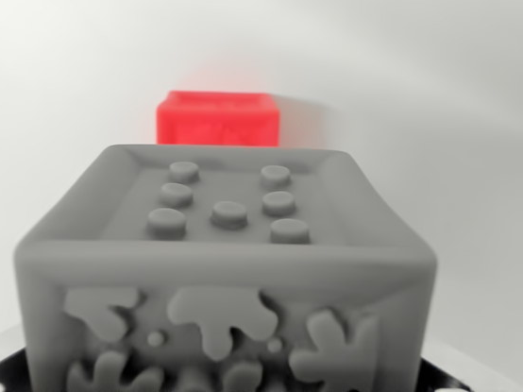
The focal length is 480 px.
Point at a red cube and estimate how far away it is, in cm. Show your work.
Location: (193, 117)
Edges: (157, 116), (278, 120)
Size in the image = √((278 − 157)² + (120 − 116)²) = 121 px
Real size ≈ 5.3 cm
Distance = focal length × real size ÷ size in the image = 480 × 5.3 ÷ 121 = 21.0 cm
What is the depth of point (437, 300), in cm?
29.2
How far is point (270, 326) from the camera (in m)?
0.07
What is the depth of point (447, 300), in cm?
29.2
